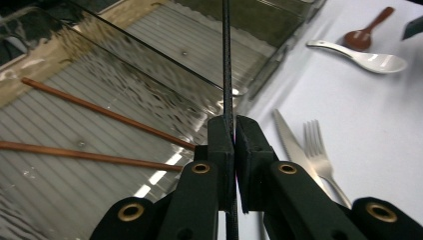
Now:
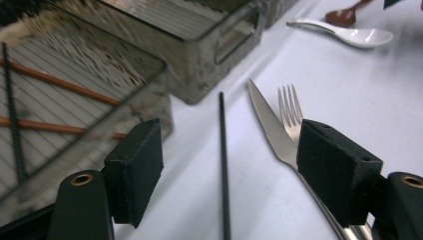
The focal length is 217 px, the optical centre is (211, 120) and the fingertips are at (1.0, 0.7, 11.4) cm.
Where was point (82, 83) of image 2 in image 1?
[126, 113]
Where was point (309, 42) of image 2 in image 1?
[328, 66]
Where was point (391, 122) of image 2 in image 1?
[400, 151]
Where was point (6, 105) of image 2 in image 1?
[63, 134]
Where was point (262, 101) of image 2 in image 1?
[288, 132]
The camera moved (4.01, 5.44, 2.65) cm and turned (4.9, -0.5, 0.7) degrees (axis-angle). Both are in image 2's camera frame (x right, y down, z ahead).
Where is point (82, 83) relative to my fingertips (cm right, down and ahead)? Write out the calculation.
In image 1: (126, 113)
Lens distortion: small
Without the rotation = (126, 113) rotated by (-4.9, 0.5, -0.7) degrees = (128, 133)
Parallax in y = 133 - 83 = 50 px
Pixels from centre = 133 - 120 = 13 px
Depth = (focal length × move down - pixels from centre × move ahead) / parallax = (217 × 5.44 - 13 × 2.65) / 50 = (1180.48 - 34.45) / 50 = 1146.03 / 50 = 22.9 cm
Right of the camera = (x - centre x) × depth / focal length = (82 - 211) × 22.9 / 217 = -13.6 cm
Down from the camera = (y - centre y) × depth / focal length = (83 - 120) × 22.9 / 217 = -3.9 cm
From the fingertips = (right, down, depth) - fingertips = (-13.6, -3.9, 22.9) - (1.0, 0.7, 11.4) = (-14.6, -4.6, 11.5) cm
Would the fingertips close on that exact spot? no
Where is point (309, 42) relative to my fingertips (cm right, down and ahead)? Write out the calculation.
In image 1: (328, 66)
Lens distortion: small
Without the rotation = (328, 66) rotated by (-4.9, 0.5, -0.7) degrees = (328, 84)
Parallax in y = 84 - 42 = 42 px
Pixels from centre = 84 - 120 = -36 px
Depth = (focal length × move down - pixels from centre × move ahead) / parallax = (217 × 5.44 - (-36) × 2.65) / 42 = (1180.48 - (-95.4)) / 42 = 1275.88 / 42 = 30.4 cm
Right of the camera = (x - centre x) × depth / focal length = (309 - 211) × 30.4 / 217 = 13.7 cm
Down from the camera = (y - centre y) × depth / focal length = (42 - 120) × 30.4 / 217 = -10.9 cm
From the fingertips = (right, down, depth) - fingertips = (13.7, -10.9, 30.4) - (1.0, 0.7, 11.4) = (12.7, -11.6, 19.0) cm
Would the fingertips close on that exact spot? no
